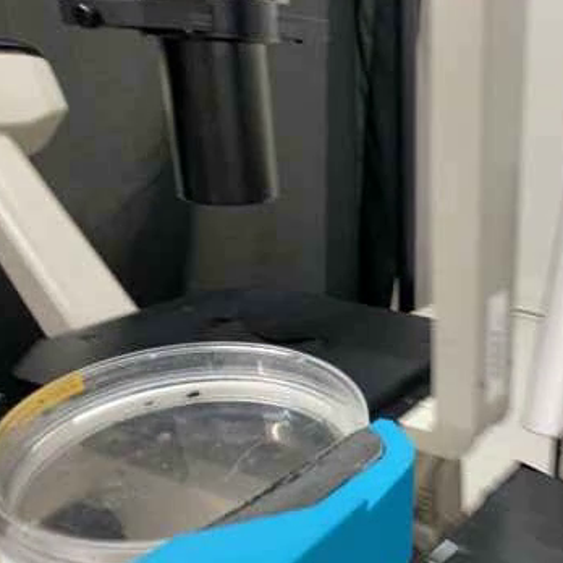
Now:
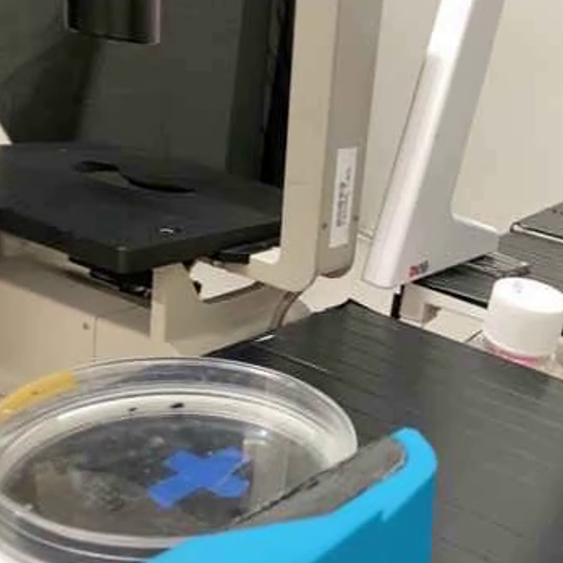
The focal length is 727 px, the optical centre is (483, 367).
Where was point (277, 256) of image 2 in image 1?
[432, 420]
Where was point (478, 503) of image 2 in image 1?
out of view
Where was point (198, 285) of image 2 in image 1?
hidden
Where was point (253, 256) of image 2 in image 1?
[405, 421]
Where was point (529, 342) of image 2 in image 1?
out of view
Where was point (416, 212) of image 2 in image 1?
out of view
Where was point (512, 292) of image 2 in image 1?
out of view
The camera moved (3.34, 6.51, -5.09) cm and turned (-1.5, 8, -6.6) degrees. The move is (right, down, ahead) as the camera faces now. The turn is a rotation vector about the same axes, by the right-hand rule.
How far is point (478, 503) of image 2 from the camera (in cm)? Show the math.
Match in image 1: out of view, so can't triangulate
Depth ≈ 21.7 cm
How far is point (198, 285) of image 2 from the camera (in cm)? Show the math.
Match in image 1: hidden, so can't triangulate
Depth ≈ 38.3 cm
